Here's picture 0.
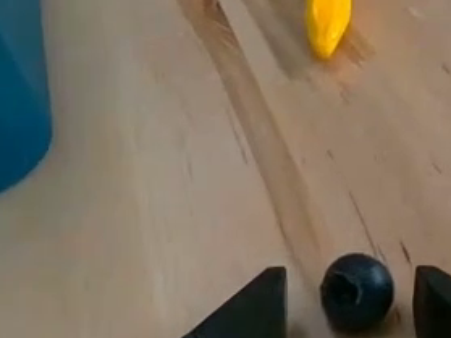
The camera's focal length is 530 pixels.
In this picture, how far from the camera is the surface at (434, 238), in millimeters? Somewhere near 117mm.
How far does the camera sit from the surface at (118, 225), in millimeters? 145mm from the camera.
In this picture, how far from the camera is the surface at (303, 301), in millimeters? It's roughly 115mm from the lens.
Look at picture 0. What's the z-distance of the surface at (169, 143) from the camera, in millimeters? It's 164mm away.
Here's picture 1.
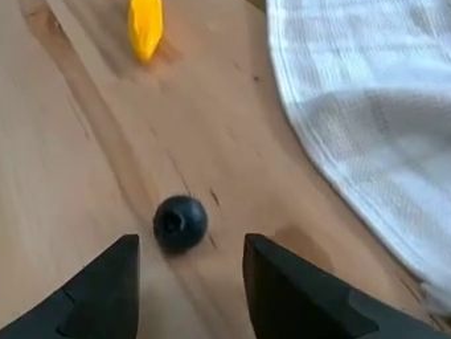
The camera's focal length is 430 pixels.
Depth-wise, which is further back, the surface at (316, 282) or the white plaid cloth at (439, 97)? The white plaid cloth at (439, 97).
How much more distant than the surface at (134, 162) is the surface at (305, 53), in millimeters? Looks like 38mm.
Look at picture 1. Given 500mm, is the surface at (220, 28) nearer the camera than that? Yes
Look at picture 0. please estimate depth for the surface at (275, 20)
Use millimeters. Estimated at 199mm.
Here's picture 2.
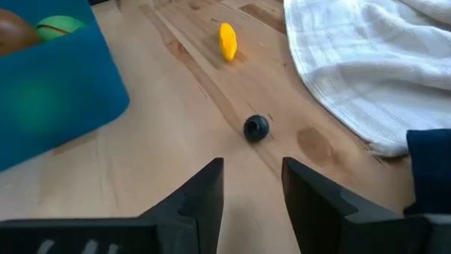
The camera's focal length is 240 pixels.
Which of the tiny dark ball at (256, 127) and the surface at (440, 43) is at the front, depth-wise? That would be the tiny dark ball at (256, 127).
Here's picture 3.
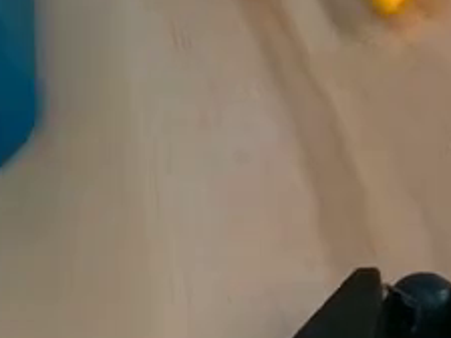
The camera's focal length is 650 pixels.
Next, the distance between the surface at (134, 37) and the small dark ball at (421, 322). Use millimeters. Around 124mm, point to point.
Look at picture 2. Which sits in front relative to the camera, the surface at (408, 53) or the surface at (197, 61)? Pretty sure it's the surface at (408, 53).
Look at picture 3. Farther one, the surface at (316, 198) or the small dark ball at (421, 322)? the surface at (316, 198)
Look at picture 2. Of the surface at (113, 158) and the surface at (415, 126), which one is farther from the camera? The surface at (113, 158) is further away.
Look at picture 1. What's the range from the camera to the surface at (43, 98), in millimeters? That's 170mm.
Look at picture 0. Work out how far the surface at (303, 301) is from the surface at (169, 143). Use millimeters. Around 70mm.
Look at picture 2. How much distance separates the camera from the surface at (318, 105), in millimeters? Its depth is about 159mm.
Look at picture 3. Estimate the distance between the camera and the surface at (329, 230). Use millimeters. The camera is 127mm from the surface at (329, 230).
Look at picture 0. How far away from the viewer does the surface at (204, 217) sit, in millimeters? Its depth is about 140mm.
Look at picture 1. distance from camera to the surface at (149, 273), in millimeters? It's 116mm away.
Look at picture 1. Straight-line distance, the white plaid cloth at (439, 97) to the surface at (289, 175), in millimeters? It comes to 52mm.
